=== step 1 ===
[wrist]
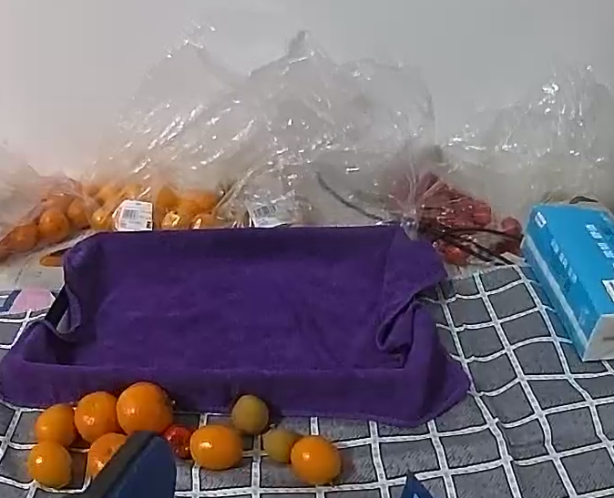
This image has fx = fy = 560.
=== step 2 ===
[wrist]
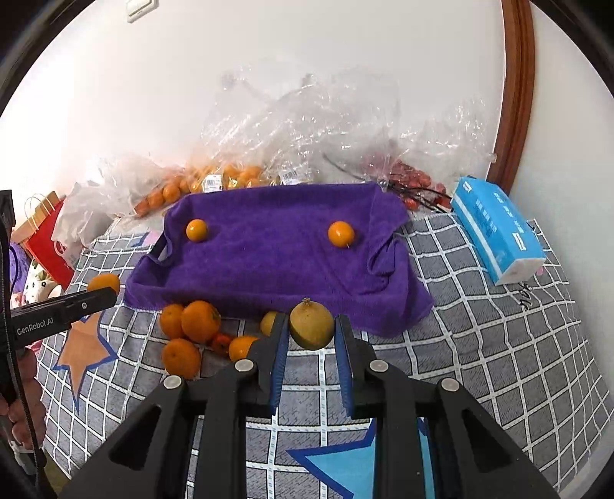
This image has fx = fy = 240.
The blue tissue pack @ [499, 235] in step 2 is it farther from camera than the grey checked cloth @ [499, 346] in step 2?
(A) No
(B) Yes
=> (B) Yes
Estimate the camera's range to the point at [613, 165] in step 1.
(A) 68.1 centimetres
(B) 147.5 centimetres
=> (A) 68.1 centimetres
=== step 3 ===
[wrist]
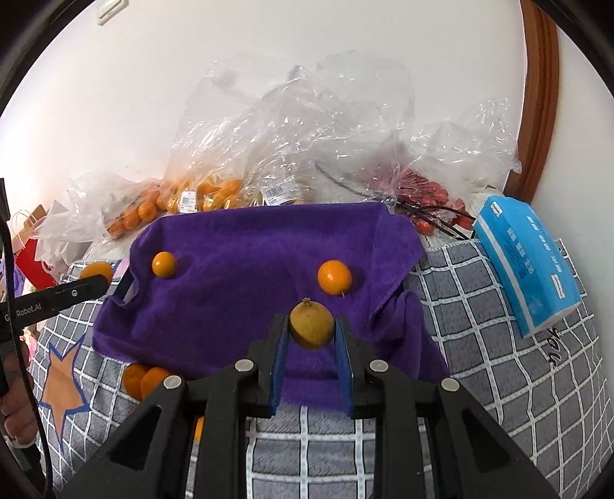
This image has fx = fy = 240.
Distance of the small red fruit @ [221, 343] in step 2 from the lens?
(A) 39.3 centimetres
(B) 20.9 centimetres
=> (B) 20.9 centimetres
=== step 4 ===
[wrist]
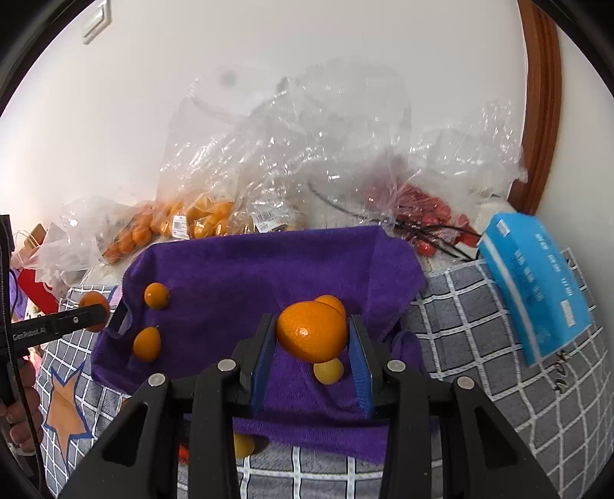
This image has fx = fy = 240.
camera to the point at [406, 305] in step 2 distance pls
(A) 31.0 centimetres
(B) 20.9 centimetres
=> (B) 20.9 centimetres
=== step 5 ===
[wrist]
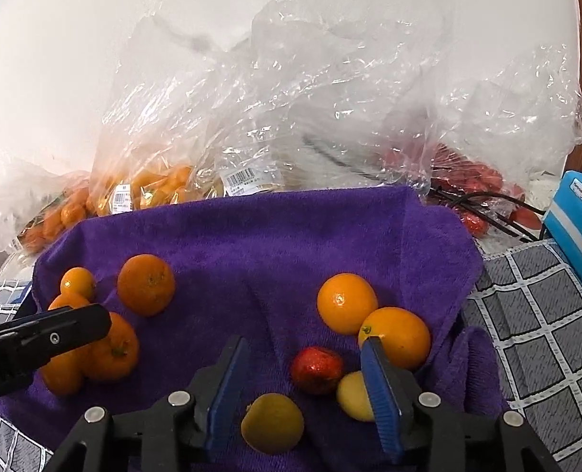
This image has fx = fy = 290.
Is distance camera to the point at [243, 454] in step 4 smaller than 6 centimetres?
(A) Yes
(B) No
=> (B) No
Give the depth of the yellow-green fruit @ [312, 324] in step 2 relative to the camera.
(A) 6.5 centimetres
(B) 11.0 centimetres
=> (B) 11.0 centimetres
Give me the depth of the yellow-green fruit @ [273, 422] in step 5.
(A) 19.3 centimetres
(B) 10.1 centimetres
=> (B) 10.1 centimetres
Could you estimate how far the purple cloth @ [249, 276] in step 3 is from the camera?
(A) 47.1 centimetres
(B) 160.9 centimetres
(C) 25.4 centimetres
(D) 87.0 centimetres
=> (C) 25.4 centimetres
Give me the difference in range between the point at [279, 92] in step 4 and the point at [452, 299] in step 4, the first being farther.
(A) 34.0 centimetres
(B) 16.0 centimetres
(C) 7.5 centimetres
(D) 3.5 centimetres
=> (C) 7.5 centimetres
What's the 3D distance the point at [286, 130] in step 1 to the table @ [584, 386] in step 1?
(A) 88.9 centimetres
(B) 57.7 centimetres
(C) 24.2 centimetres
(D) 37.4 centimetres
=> (D) 37.4 centimetres
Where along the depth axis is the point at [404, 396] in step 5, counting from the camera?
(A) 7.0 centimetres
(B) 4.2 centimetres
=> (A) 7.0 centimetres
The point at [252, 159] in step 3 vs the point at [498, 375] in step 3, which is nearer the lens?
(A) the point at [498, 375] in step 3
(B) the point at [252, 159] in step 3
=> (A) the point at [498, 375] in step 3
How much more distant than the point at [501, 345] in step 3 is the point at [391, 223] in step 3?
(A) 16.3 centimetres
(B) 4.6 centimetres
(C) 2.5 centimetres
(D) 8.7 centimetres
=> (D) 8.7 centimetres
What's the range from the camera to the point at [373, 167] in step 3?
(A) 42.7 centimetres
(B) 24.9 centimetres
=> (B) 24.9 centimetres
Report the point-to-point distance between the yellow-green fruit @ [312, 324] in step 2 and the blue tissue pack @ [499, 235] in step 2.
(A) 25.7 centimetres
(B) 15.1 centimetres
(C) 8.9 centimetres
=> (A) 25.7 centimetres
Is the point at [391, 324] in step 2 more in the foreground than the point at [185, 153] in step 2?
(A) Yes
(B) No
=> (A) Yes
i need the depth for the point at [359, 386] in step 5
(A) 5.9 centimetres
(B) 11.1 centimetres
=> (B) 11.1 centimetres
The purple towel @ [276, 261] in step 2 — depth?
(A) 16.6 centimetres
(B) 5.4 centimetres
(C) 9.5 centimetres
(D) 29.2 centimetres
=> (D) 29.2 centimetres
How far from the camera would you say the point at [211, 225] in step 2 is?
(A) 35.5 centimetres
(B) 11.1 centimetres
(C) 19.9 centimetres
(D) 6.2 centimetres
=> (A) 35.5 centimetres
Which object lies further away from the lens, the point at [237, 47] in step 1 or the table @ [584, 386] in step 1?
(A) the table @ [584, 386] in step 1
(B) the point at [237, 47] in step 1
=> (B) the point at [237, 47] in step 1
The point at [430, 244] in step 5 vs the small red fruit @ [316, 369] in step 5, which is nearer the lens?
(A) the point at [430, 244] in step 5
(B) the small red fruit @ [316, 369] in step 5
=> (B) the small red fruit @ [316, 369] in step 5
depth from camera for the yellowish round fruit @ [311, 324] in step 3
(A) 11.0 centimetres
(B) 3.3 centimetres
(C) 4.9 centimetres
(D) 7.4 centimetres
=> (A) 11.0 centimetres
